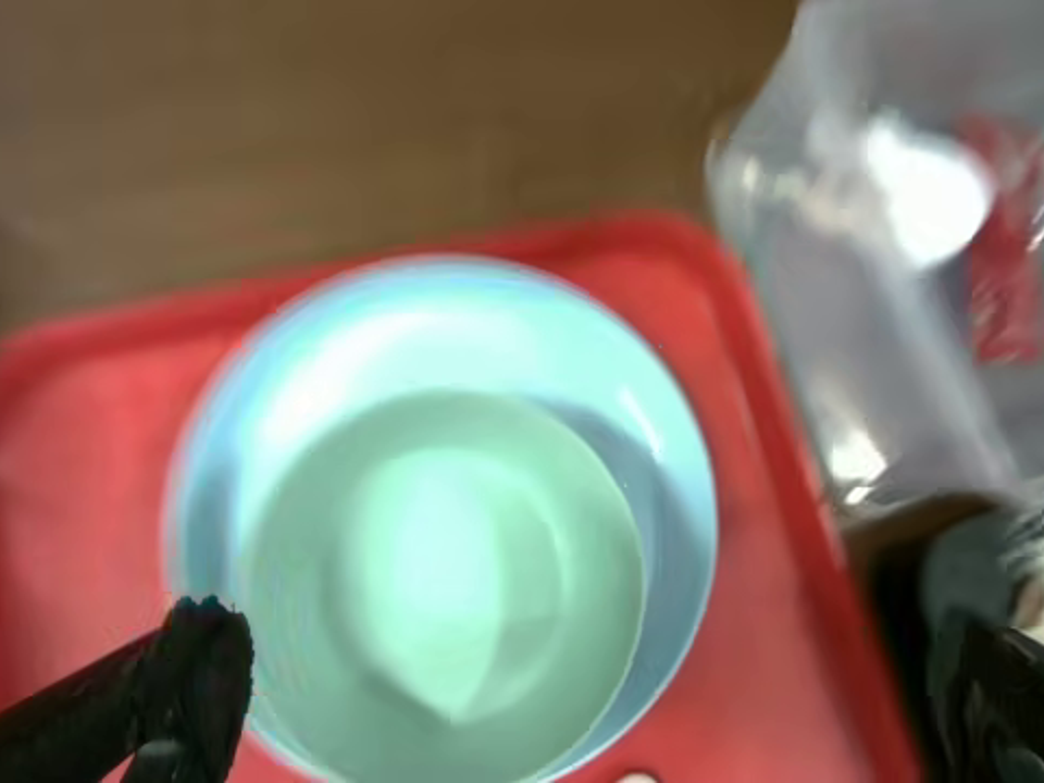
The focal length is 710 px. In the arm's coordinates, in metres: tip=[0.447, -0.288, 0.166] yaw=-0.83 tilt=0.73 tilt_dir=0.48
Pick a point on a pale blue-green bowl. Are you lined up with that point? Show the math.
Pale blue-green bowl: pixel (438, 542)
Spot straight below the gripper: (481, 596)
Gap right in the picture ~ -0.016 m
Gap up in the picture ~ 0.019 m
Picture right, in the arm's axes = (cos(yaw), sin(yaw)) = (cos(-0.83), sin(-0.83)) = (0.675, -0.738)
Picture up, in the arm's axes = (-sin(yaw), cos(yaw)) = (0.738, 0.675)
Move = gap right * picture right + gap up * picture up = -0.016 * (0.675, -0.738) + 0.019 * (0.738, 0.675) = (0.003, 0.025) m
Goal = tip + move = (0.447, -0.288) + (0.003, 0.025) = (0.450, -0.263) m
Distance to move = sqrt(0.003**2 + 0.025**2) = 0.025 m
Lined up (within 0.02 m)? 0.025 >= 0.02, so no
